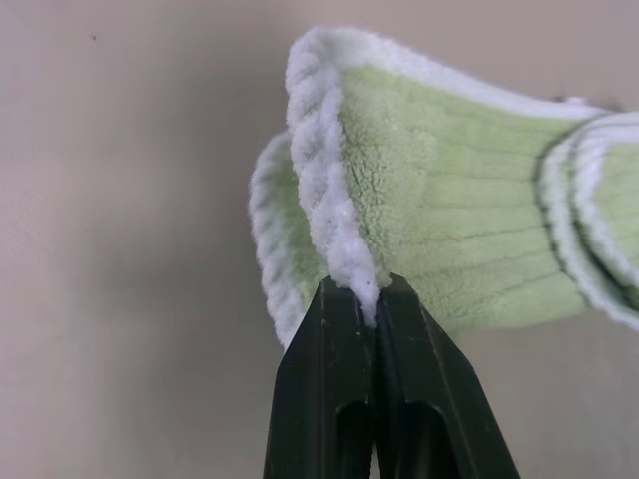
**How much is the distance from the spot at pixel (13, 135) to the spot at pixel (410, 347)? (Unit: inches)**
5.1

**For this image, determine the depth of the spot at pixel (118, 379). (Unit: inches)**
4.6

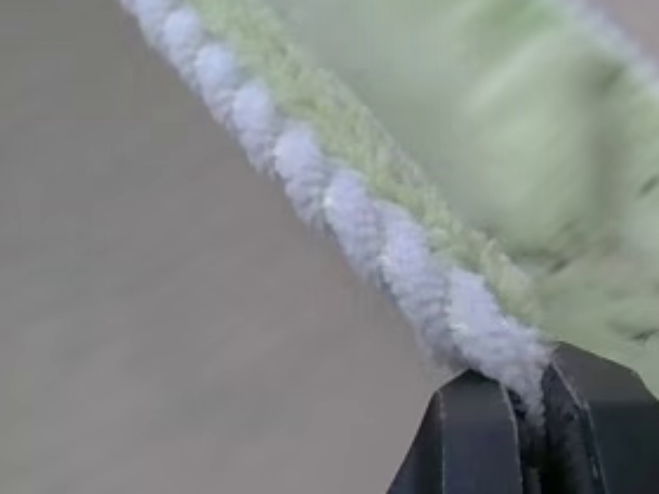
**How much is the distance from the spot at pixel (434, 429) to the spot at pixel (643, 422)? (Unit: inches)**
0.7

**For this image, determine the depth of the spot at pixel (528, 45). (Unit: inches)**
11.2

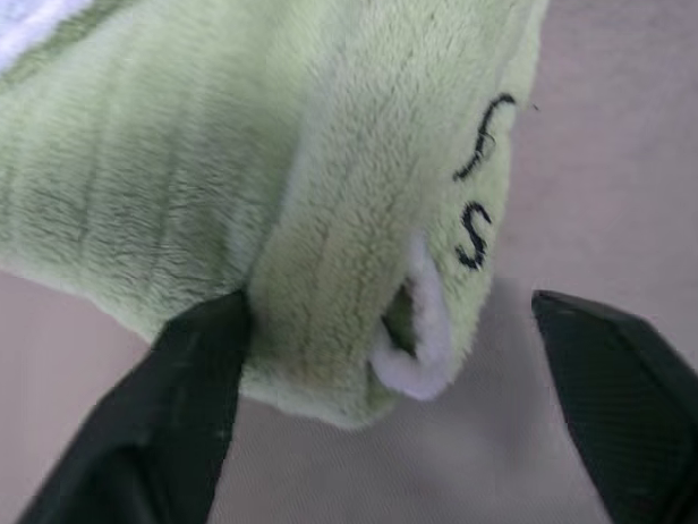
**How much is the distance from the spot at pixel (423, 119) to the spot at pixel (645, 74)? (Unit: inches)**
4.9

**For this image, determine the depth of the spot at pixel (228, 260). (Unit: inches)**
3.6

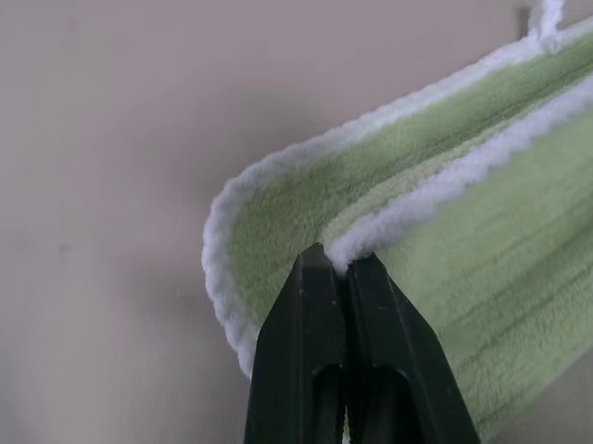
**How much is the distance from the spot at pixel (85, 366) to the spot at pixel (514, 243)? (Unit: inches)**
5.9

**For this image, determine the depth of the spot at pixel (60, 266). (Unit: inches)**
5.0

